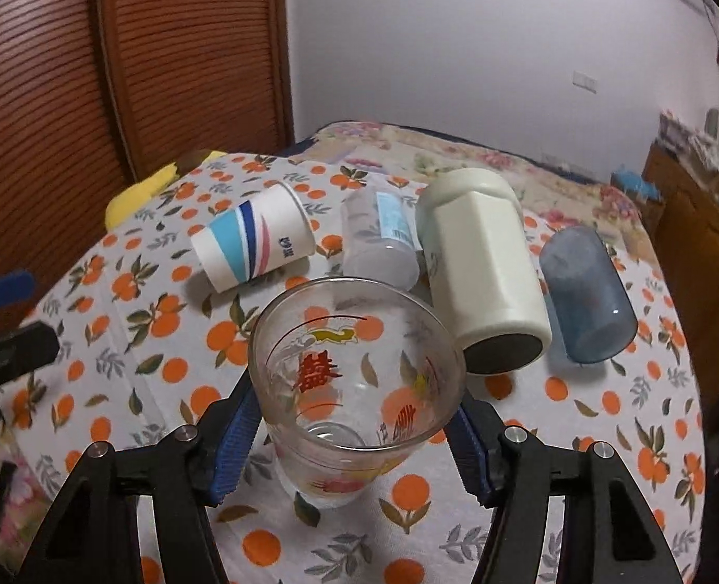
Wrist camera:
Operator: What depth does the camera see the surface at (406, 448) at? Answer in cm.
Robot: 7.3
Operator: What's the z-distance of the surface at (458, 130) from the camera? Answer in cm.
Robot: 184.0
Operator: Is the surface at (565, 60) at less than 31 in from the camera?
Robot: Nope.
